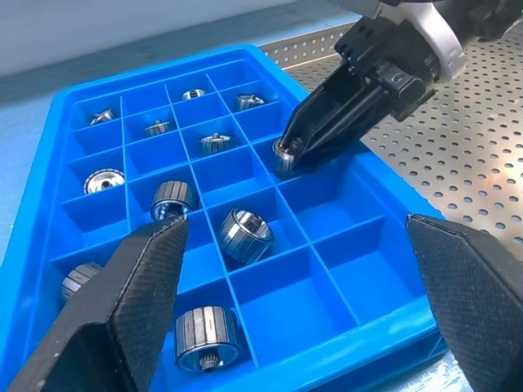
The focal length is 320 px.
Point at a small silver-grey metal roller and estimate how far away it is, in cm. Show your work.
Location: (176, 198)
Endpoints: (153, 203), (197, 192)
Span in pixels = √((197 − 153)² + (203 − 192)²) = 45 px
Actual span ≈ 3.3 cm
Distance from the camera = focal length × actual span ÷ span in pixels = 320 × 3.3 ÷ 45 = 23.5 cm
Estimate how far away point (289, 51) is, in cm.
44.4
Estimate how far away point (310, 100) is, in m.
0.219
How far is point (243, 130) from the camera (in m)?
0.310
